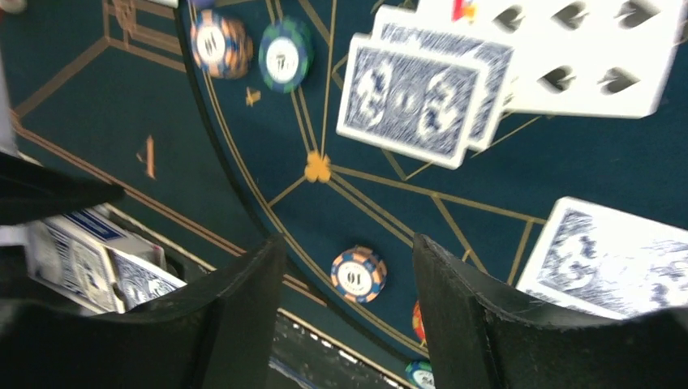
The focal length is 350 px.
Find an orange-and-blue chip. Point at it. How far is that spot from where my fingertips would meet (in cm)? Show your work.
Where the fingertips would meet: pixel (345, 261), depth: about 14.8 cm
Orange-and-blue chip: pixel (358, 274), depth: about 25.8 cm
Ahead = object depth - fingertip depth = 25.8 - 14.8 = 11.0 cm
Right of the fingertips: about 0.8 cm
Down from the fingertips: about 2.9 cm
Distance = sqrt(ahead^2 + right^2 + down^2) = sqrt(11.0^2 + 0.8^2 + 2.9^2) = 11.4 cm
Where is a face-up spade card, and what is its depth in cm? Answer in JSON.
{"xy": [584, 49], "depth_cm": 17.4}
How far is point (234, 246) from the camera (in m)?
0.341
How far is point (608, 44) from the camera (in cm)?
16.9
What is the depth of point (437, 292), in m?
0.098
